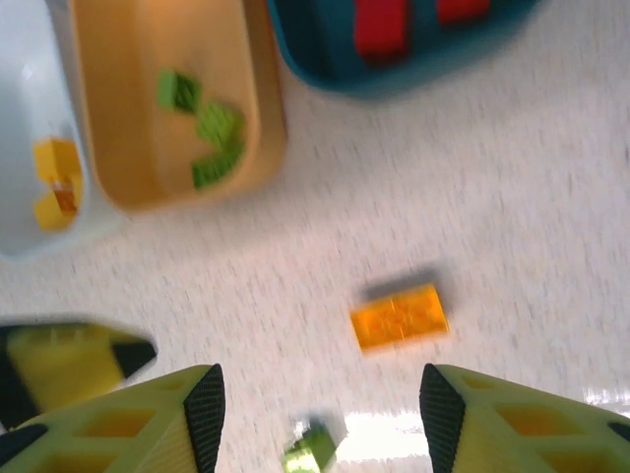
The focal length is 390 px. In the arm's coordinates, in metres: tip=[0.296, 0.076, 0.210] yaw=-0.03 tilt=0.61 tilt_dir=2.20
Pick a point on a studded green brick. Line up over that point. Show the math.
Studded green brick: pixel (178, 89)
Where the gripper would land: (426, 294)
Error right in the image ≈ -0.201 m
Error up in the image ≈ 0.168 m
Image right, in the arm's axes = (cos(yaw), sin(yaw)) = (cos(-0.03), sin(-0.03)) = (1.000, -0.030)
Image up, in the arm's axes = (-sin(yaw), cos(yaw)) = (0.030, 1.000)
Move = error right × image right + error up × image up = -0.201 × (1.000, -0.030) + 0.168 × (0.030, 1.000) = (-0.196, 0.174) m
Goal = tip + move = (0.296, 0.076) + (-0.196, 0.174) = (0.100, 0.250) m
Distance to move = √((-0.196)² + 0.174²) = 0.262 m
Lined up before moving (within 0.02 m)? 0.262 ≥ 0.02, so no
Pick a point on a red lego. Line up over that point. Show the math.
Red lego: pixel (381, 20)
Where the gripper would land: (426, 294)
Error right in the image ≈ -0.023 m
Error up in the image ≈ 0.179 m
Image right, in the arm's axes = (cos(yaw), sin(yaw)) = (cos(-0.03), sin(-0.03)) = (1.000, -0.030)
Image up, in the arm's axes = (-sin(yaw), cos(yaw)) = (0.030, 1.000)
Move = error right × image right + error up × image up = -0.023 × (1.000, -0.030) + 0.179 × (0.030, 1.000) = (-0.018, 0.180) m
Goal = tip + move = (0.296, 0.076) + (-0.018, 0.180) = (0.278, 0.256) m
Distance to move = √((-0.018)² + 0.180²) = 0.181 m
Lined up before moving (within 0.02 m)? 0.181 ≥ 0.02, so no
